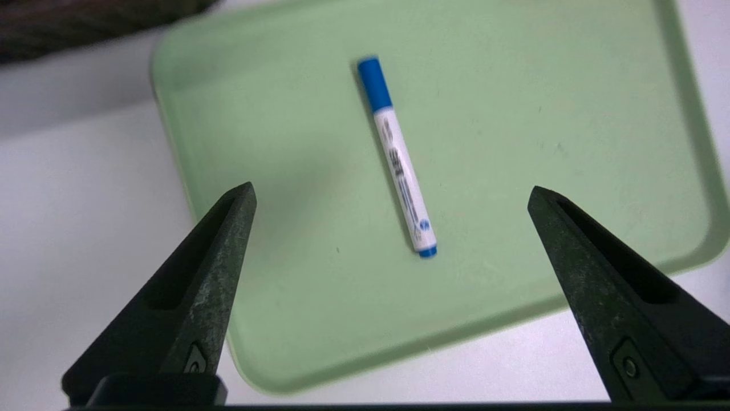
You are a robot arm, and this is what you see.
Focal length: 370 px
* **depth at the marker at (397, 156):** 27 centimetres.
* **estimated depth of the spot at (394, 104):** 29 centimetres.
* **the spot at (350, 241) range from camera:** 28 centimetres.
* **the spot at (494, 156) depth from viewpoint:** 29 centimetres.
